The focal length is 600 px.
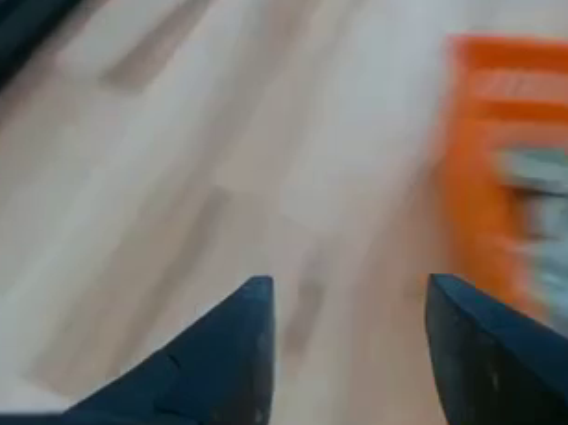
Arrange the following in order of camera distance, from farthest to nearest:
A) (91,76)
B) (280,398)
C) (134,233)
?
(91,76)
(134,233)
(280,398)

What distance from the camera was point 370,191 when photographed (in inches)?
9.63

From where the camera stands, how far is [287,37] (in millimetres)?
281

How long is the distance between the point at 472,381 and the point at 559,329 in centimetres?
12.3

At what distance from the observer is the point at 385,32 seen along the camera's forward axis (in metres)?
0.293

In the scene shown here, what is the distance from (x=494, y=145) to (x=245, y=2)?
13.6cm

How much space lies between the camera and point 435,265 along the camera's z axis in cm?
23.1

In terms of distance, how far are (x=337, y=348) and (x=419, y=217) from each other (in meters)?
0.066

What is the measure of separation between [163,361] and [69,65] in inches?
8.36

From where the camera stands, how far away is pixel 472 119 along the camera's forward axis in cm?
20.0

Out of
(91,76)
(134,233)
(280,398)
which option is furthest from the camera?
(91,76)

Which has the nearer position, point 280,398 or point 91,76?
point 280,398

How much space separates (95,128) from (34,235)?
5.1 cm

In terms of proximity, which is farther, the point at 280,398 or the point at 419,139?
the point at 419,139

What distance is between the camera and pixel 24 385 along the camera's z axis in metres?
0.189

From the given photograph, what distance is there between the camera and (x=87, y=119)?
242 millimetres

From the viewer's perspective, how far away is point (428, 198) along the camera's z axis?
247 mm

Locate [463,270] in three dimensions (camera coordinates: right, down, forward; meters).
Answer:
(0.069, 0.022, 0.228)

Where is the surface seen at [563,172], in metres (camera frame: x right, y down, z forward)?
(0.113, -0.016, 0.237)

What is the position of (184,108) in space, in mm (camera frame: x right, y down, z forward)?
(-42, -44, 252)

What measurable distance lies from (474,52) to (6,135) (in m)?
0.180

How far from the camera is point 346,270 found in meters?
0.225

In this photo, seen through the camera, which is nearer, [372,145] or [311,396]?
[311,396]
